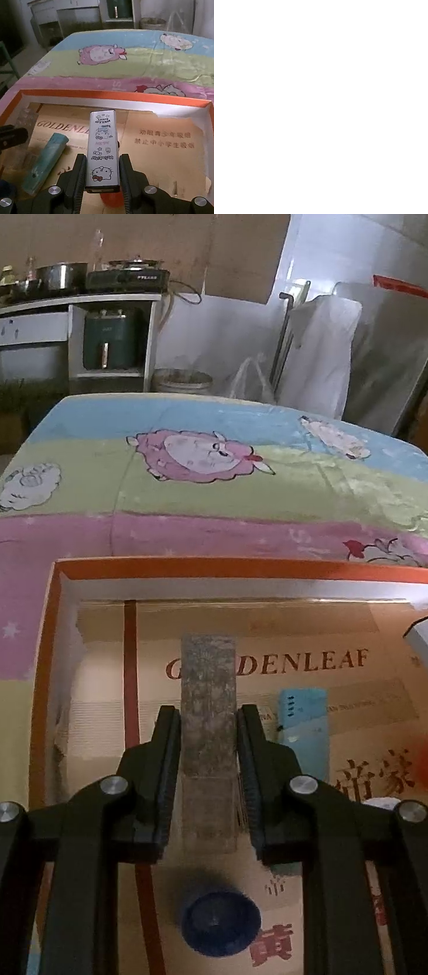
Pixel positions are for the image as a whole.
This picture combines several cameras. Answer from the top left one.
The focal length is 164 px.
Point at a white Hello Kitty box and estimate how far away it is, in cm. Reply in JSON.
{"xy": [102, 144], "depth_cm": 12.9}
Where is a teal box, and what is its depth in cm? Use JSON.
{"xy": [46, 163], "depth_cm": 17.1}
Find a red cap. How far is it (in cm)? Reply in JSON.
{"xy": [111, 199], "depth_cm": 13.9}
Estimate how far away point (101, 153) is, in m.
0.123
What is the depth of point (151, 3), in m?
1.459
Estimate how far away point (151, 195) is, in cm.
7.3
